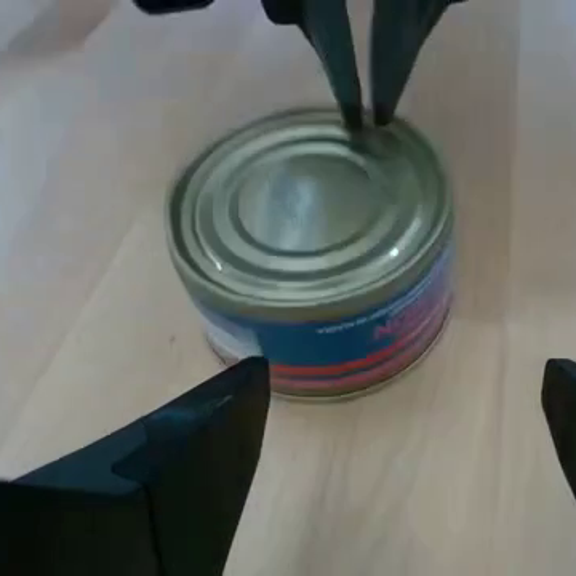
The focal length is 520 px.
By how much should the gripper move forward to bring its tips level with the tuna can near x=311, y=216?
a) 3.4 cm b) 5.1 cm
a

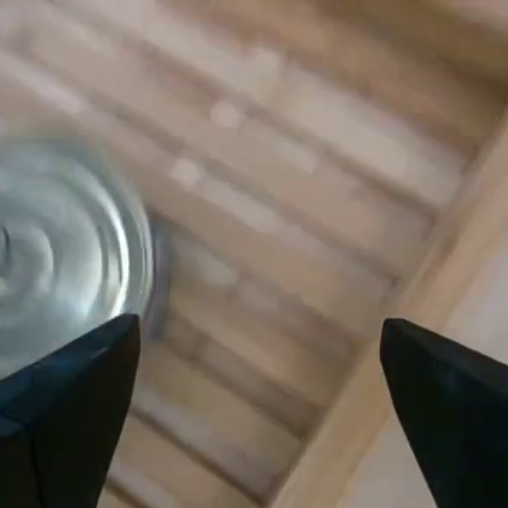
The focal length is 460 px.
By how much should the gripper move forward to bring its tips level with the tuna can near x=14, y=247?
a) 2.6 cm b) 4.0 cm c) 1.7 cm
b

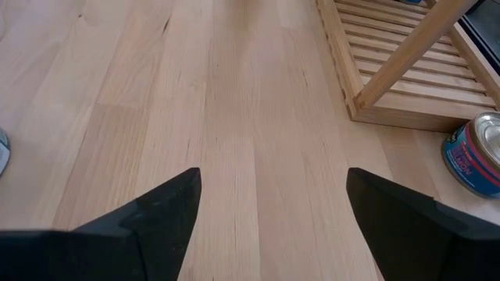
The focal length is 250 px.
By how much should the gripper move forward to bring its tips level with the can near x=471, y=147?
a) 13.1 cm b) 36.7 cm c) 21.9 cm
a

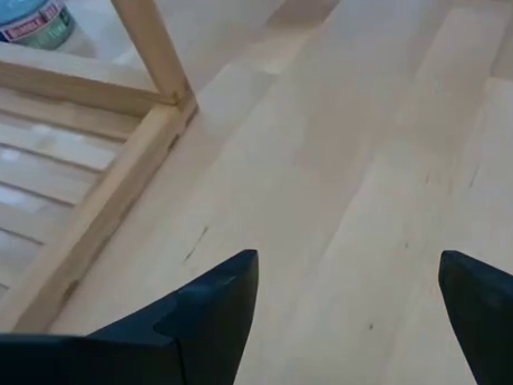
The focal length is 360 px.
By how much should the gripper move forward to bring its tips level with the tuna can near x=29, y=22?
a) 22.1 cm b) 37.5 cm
a

